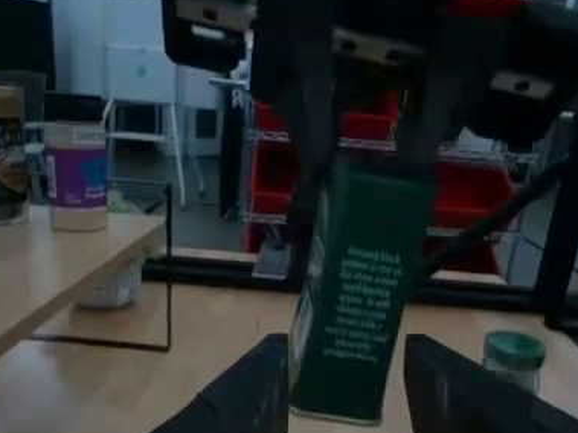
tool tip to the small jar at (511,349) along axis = 0.219 m.
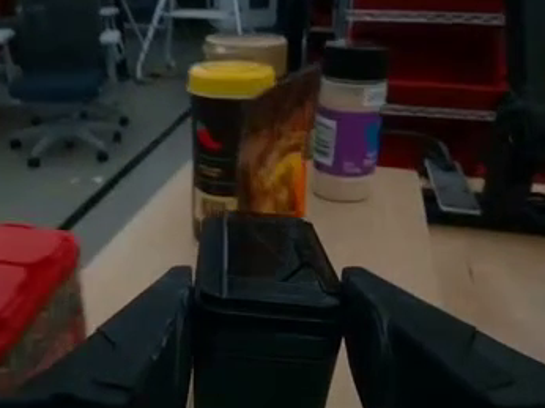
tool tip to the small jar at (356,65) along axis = 0.247 m.
